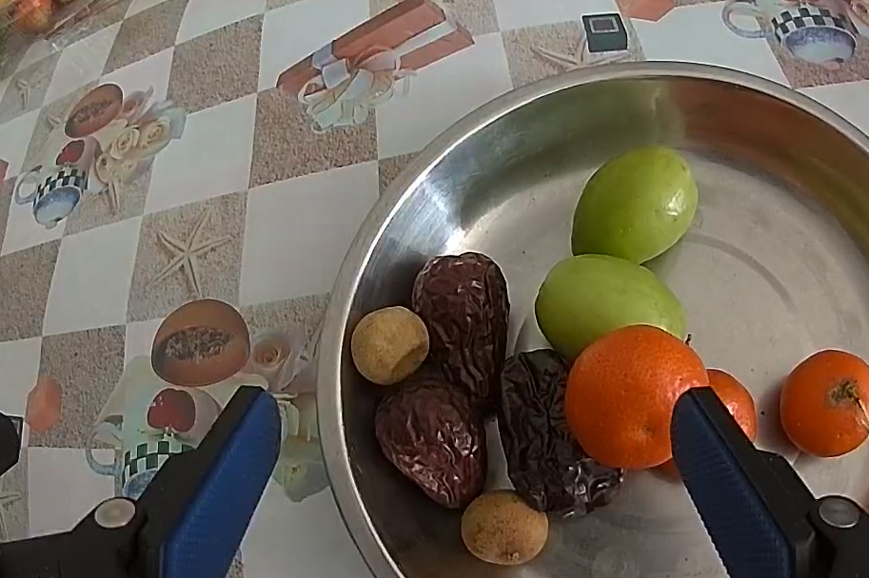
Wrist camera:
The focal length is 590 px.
Guess how far the small brown fruit seen at (391, 342) is from the lens. Answer in cm. Round it. Just the number. -> 18
how wide is the small brown fruit seen at (391, 342), more than 1.2 centimetres? -> Yes.
So how far away from us is the tangerine seen at (629, 376) in this picture? Answer in cm. Round it. Just the number. -> 14
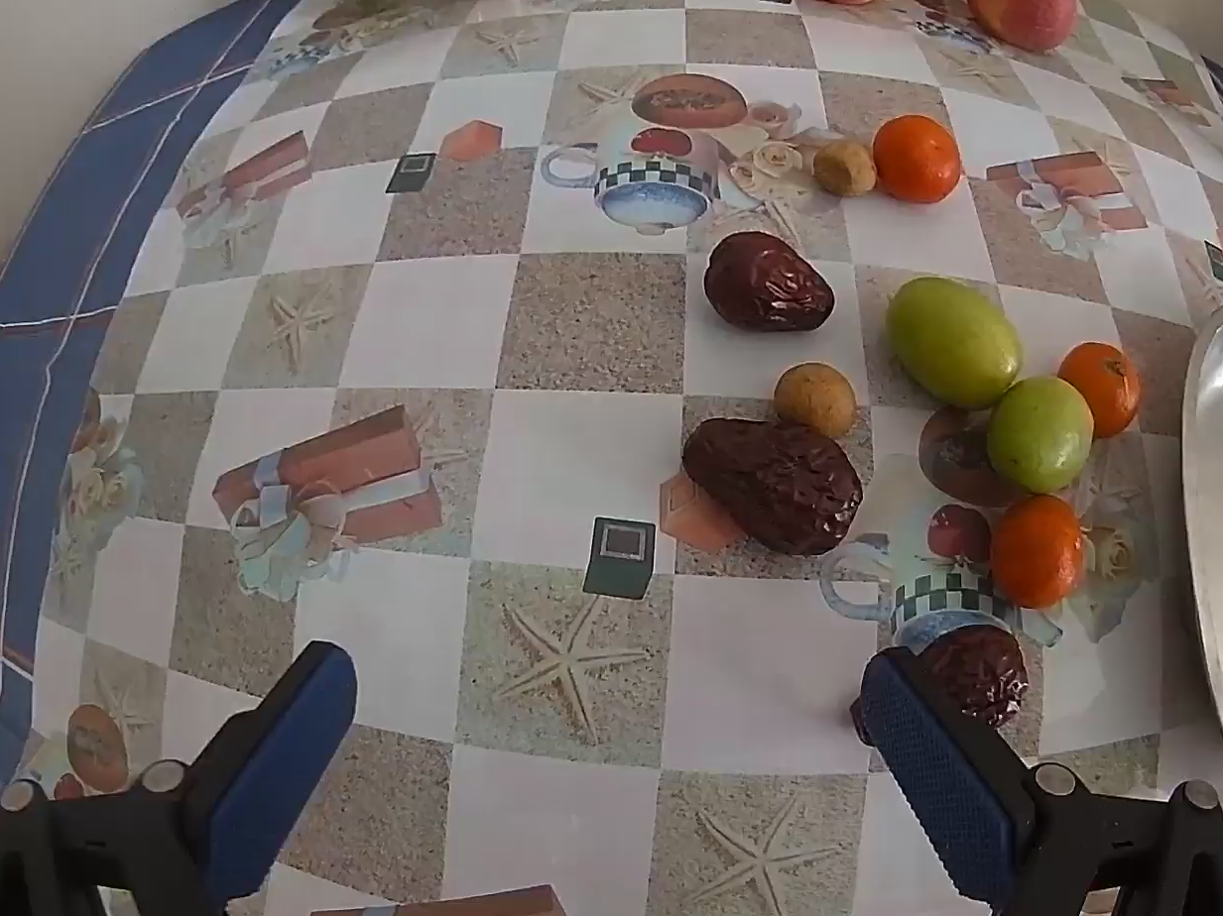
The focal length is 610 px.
Guess how far the wrinkled dark brown fruit seen at (783, 479) is from the lens. Answer in cm. Round it. Just the number. -> 16
how wide is the wrinkled dark brown fruit seen at (783, 479), more than 6 centimetres? -> No.
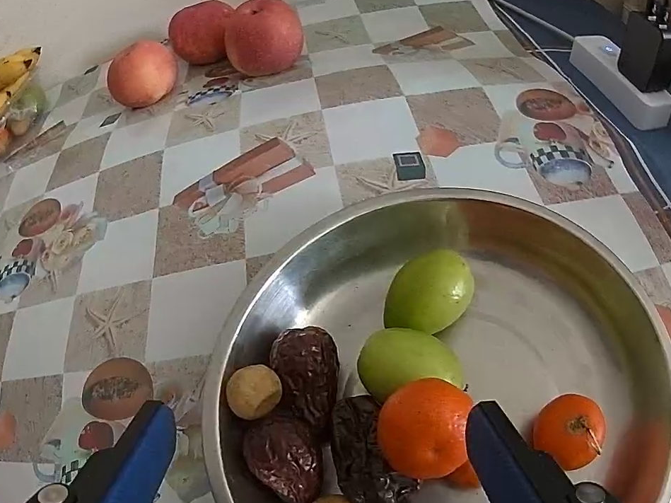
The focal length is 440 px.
Guess how far the black charger is from the lens. Answer in cm. Round it. Just the number. -> 22
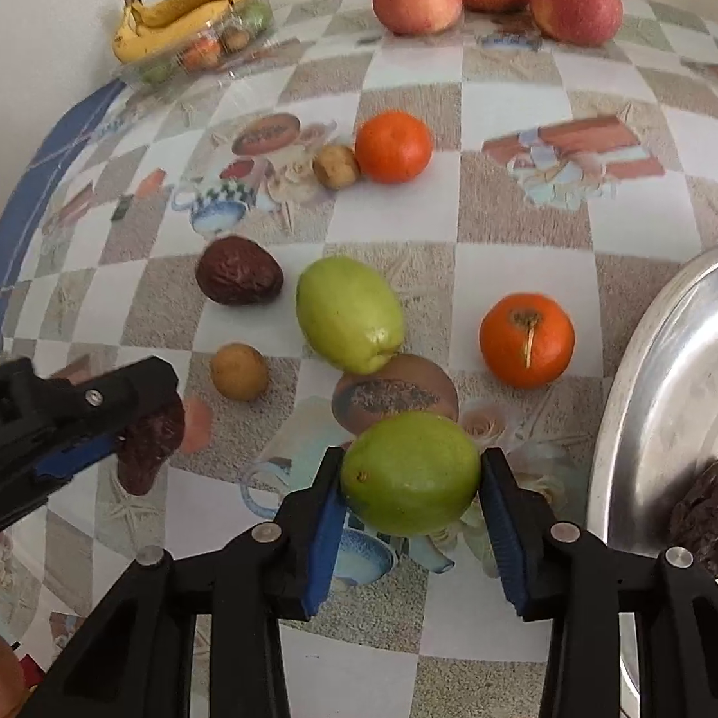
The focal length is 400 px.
Guess how far the steel plate is from the lens. Answer in cm. Round it. Just the number. -> 14
